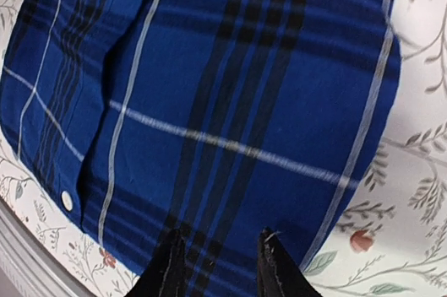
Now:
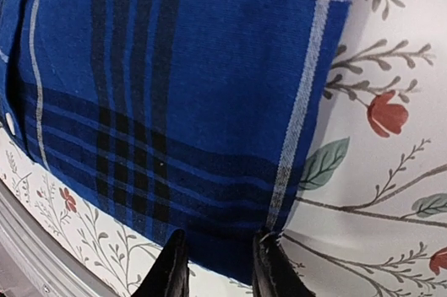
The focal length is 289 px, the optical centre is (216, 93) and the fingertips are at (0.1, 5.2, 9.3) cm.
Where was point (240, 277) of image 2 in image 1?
out of view
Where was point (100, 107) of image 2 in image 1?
[168, 214]
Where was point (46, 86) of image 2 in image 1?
[118, 186]
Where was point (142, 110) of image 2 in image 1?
[208, 226]
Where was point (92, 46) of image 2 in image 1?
[177, 175]
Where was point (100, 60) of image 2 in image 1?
[182, 186]
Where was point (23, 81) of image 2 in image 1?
[93, 176]
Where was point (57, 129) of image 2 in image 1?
[122, 219]
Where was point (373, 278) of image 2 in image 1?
out of view
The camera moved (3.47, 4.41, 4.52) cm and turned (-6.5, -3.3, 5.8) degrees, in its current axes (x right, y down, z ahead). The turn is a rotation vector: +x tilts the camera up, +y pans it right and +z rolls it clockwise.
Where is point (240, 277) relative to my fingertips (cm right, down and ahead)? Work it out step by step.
Match in image 1: out of view, so can't triangulate
Depth: about 9.4 cm
Right of the camera: about 0.9 cm
Down from the camera: about 7.0 cm
Offset = (right, down, depth) - fingertips = (0.9, 7.0, 9.4) - (0.1, 5.2, 9.3) = (0.8, 1.8, 0.1) cm
Would closing now pinch that exact spot? maybe
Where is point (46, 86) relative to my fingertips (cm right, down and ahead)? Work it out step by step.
Match in image 1: (118, 186)
Lens distortion: too large to triangulate
Depth: about 11.0 cm
Right of the camera: about -7.4 cm
Down from the camera: about -0.3 cm
Offset = (right, down, depth) - fingertips = (-7.4, -0.3, 11.0) - (0.1, 5.2, 9.3) = (-7.5, -5.5, 1.7) cm
Would closing now pinch that exact spot? no
